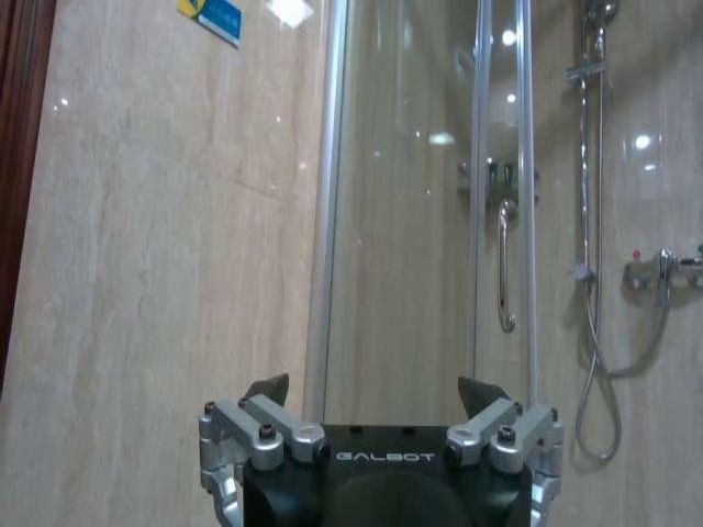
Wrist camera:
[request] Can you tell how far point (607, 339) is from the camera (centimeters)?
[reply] It's 106.3 cm away.
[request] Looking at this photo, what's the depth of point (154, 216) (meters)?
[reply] 0.558 m or so.
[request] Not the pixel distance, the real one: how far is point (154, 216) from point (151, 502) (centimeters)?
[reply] Somewhere around 32.1 cm.
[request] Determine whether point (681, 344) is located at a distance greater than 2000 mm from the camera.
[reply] no
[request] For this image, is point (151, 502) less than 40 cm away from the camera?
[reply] no
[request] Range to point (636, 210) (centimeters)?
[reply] Depth: 106.8 cm.
